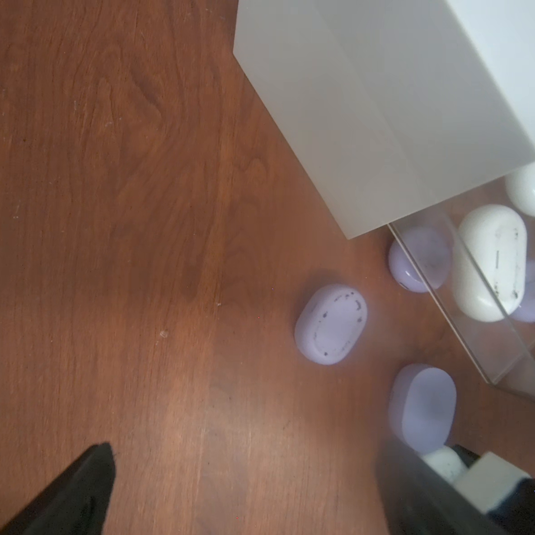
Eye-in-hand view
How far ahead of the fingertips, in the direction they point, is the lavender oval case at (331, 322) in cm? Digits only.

11.5

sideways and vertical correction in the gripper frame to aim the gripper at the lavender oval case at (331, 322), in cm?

5.8 to the right and 3.6 down

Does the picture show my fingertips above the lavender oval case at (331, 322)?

no

